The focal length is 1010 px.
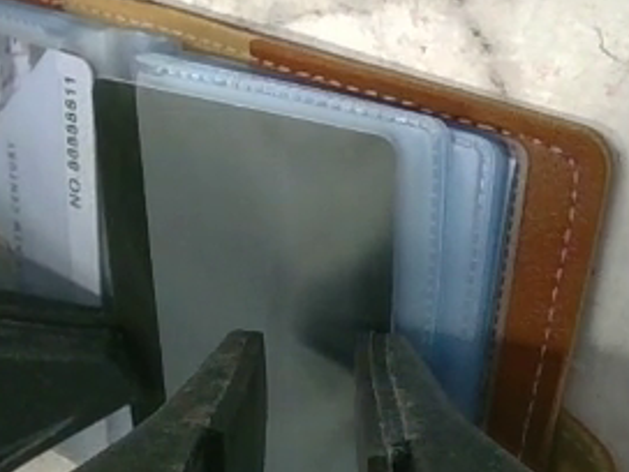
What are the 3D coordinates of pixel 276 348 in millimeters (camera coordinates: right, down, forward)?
(-6, 18, 164)

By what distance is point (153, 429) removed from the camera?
0.345 feet

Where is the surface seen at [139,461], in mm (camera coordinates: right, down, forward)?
(-16, 21, 96)

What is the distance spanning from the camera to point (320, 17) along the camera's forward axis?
0.15 meters

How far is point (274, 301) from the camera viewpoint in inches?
6.33

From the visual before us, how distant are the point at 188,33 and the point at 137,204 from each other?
0.03m

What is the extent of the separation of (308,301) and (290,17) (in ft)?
0.14

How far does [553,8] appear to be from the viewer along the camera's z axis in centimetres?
12.4

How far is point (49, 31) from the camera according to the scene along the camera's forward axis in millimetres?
171

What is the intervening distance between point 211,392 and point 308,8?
0.06 meters

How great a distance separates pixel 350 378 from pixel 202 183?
1.52 inches

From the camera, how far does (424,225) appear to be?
0.14 metres

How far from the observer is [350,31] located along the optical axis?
0.476 ft

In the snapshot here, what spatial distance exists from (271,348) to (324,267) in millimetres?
20

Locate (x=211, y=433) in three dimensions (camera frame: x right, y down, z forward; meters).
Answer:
(-0.010, 0.020, 0.103)

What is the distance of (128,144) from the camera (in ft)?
0.55

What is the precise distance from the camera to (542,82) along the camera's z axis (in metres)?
0.13

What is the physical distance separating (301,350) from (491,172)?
0.05 m
